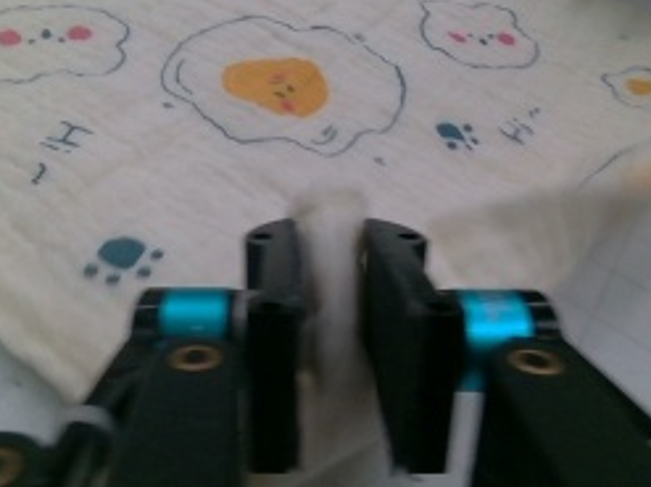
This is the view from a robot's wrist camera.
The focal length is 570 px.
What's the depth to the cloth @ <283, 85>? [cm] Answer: approx. 20.2 cm
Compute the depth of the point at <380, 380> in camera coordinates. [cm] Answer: approx. 9.2 cm
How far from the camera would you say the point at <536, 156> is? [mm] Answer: approx. 200 mm
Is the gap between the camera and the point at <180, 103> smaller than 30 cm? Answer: yes
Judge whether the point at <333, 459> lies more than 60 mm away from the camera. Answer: yes
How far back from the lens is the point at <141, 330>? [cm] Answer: approx. 7.8 cm
